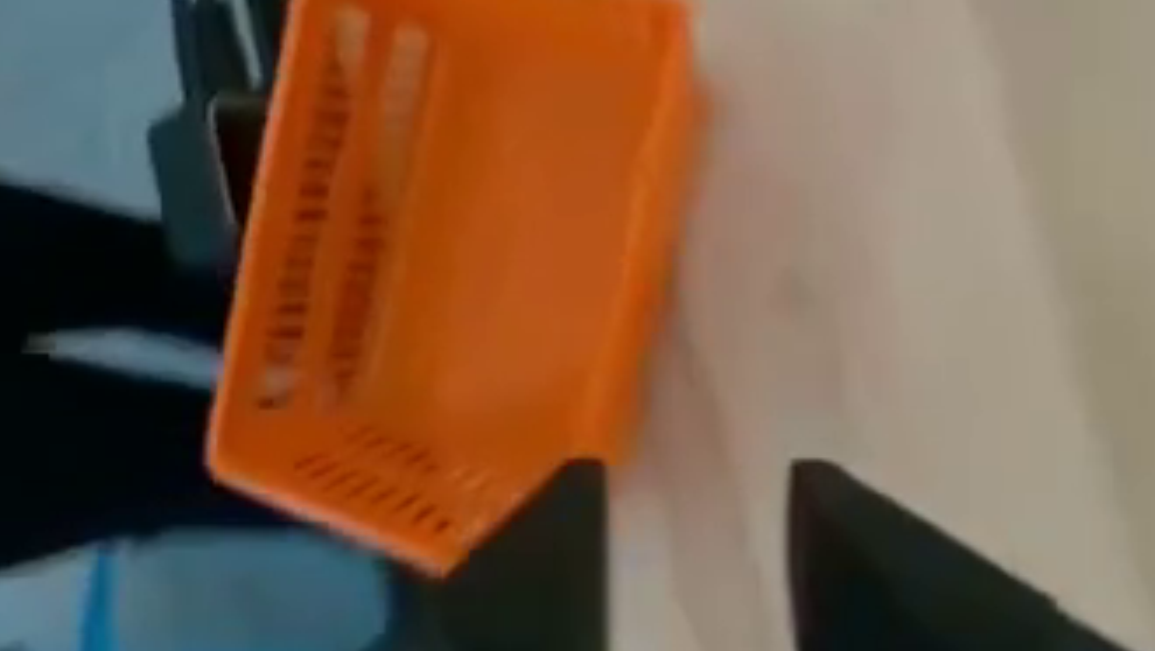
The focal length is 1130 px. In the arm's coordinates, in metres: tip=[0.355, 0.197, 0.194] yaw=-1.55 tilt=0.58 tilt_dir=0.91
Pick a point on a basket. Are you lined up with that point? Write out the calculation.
Basket: at (481, 117)
Where the gripper would land: (979, 381)
Error right in the picture ≈ -0.131 m
Error up in the picture ≈ 0.068 m
Picture right, in the arm's axes = (cos(yaw), sin(yaw)) = (cos(-1.55), sin(-1.55)) = (0.021, -1.000)
Picture up, in the arm's axes = (-sin(yaw), cos(yaw)) = (1.000, 0.021)
Move = error right · picture right + error up · picture up = -0.131 · (0.021, -1.000) + 0.068 · (1.000, 0.021) = (0.065, 0.132) m
New position = tip + move = (0.355, 0.197) + (0.065, 0.132) = (0.420, 0.329) m
Distance to move = √(0.065² + 0.132²) = 0.147 m
Lined up (within 0.02 m)? 0.147 ≥ 0.02, so no
